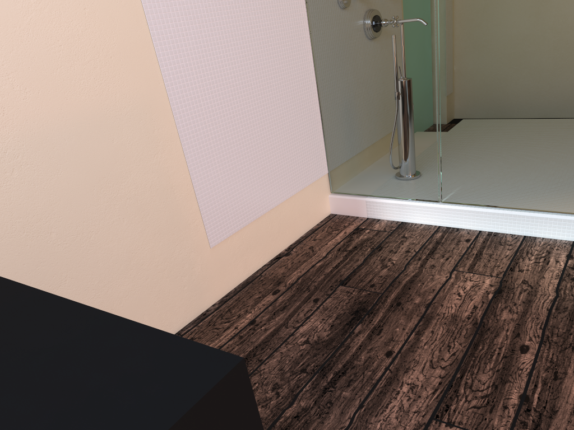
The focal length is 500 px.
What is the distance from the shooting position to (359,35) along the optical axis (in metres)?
2.48

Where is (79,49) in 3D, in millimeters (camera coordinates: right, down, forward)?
(-662, -591, 1583)

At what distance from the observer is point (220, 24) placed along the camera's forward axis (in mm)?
2083

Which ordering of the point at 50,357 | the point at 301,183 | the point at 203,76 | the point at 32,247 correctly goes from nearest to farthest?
the point at 50,357 → the point at 32,247 → the point at 203,76 → the point at 301,183

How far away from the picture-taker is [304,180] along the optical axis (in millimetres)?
2759

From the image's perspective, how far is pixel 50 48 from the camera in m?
1.51

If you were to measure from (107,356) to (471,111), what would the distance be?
214 cm

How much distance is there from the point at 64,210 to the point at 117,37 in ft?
2.03

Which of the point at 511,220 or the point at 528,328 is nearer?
the point at 528,328

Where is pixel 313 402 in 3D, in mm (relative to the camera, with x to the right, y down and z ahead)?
(87, 559, 1651)

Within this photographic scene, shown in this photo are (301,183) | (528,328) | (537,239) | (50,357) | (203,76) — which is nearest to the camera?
(50,357)

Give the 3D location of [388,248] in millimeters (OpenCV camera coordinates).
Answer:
(521, 72, 2542)

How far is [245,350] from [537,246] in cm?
146

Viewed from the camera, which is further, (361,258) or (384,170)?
(384,170)

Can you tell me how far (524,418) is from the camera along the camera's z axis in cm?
147

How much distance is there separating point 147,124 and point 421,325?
50.8 inches

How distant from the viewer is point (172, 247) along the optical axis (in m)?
2.02

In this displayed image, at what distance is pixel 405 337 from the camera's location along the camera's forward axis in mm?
1881

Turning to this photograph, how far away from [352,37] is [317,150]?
627 millimetres

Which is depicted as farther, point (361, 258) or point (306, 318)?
point (361, 258)

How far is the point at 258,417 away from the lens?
70 cm

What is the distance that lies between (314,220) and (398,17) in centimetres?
117

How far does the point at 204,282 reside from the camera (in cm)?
222
